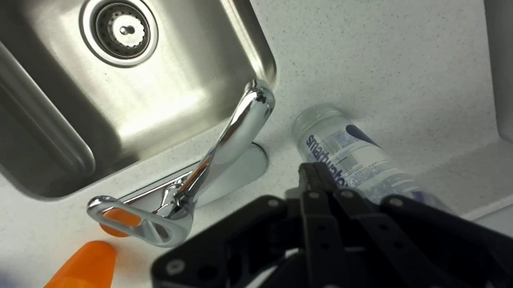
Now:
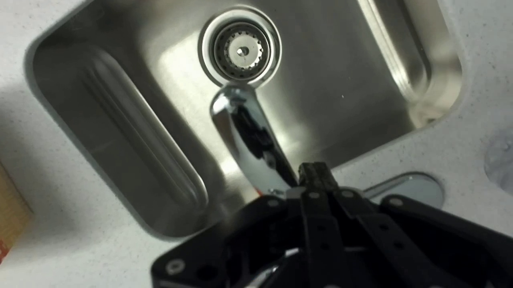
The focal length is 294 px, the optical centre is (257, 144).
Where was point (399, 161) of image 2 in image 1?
hidden
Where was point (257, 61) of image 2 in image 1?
[141, 40]
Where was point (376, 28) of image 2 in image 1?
[236, 23]
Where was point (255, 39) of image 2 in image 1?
[138, 20]
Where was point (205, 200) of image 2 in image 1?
[92, 167]
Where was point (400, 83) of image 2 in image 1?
[257, 69]
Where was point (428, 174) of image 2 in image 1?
[257, 142]
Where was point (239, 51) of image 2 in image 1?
[122, 30]
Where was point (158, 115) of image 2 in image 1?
[41, 85]
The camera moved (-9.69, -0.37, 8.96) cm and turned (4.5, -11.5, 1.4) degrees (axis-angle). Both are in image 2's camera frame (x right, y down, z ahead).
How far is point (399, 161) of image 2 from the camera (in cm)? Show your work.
Match in image 1: hidden, so can't triangulate
Depth ≈ 30.1 cm
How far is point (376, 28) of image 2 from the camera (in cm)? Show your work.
Match in image 1: (236, 23)
Lens distortion: small
With the camera's turn undone = (236, 23) rotated by (-4.5, 11.5, -1.4) degrees = (292, 49)
Parallax in x = 292 − 376 = -84 px
Pixels from centre = 292 − 257 = 35 px
Depth = (focal length × move right − pixels from centre × move ahead) / parallax = (294 × (-9.69) − 35 × 8.96) / (-84) = (-2848.86 − 313.6) / (-84) = -3162.46 / (-84) = 37.6 cm
